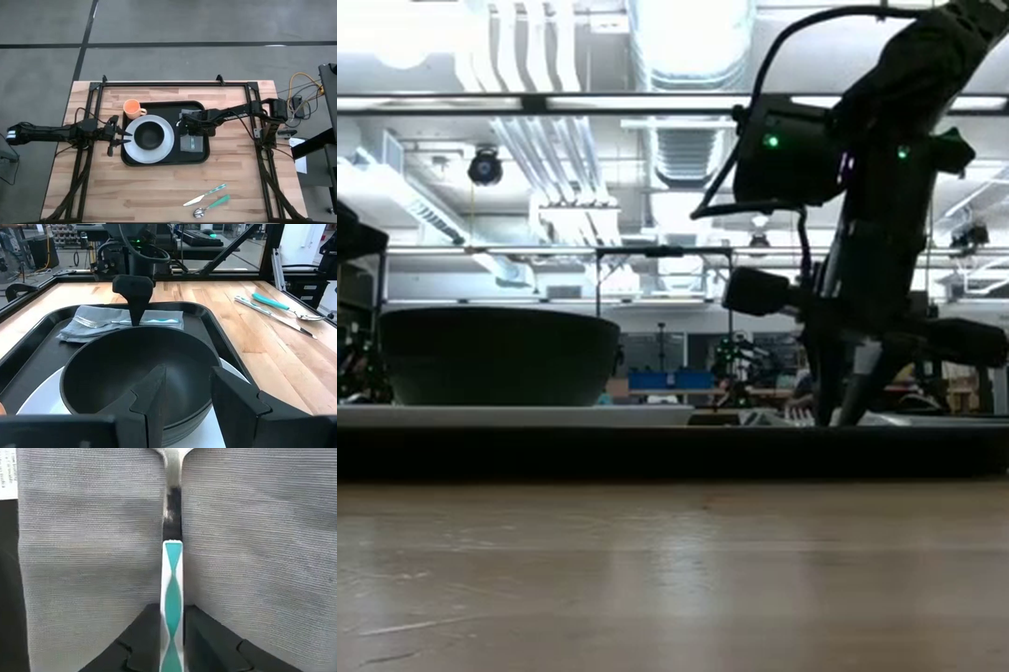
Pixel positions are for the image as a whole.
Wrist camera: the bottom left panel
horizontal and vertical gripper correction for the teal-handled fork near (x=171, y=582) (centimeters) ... left: 0; up: 2
